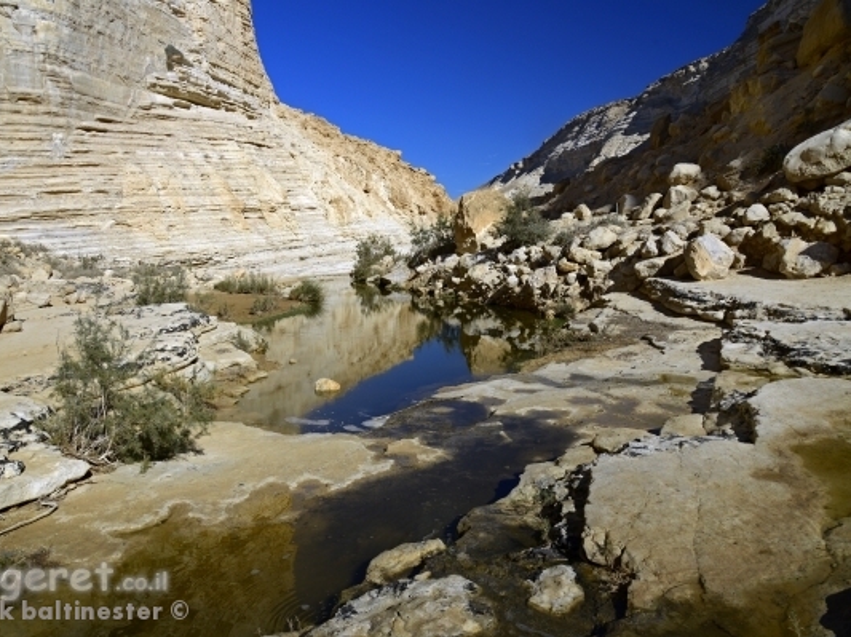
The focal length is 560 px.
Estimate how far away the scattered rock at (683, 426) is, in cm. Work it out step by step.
Opposite edges: (660, 432), (706, 431)
Physical size ≈ 38.8 cm
Size in the image = √((706 − 660)² + (432 − 431)²) = 46 px
Depth = focal length × physical size / size in the image = 560 × 38.8 / 46 = 472.3 cm
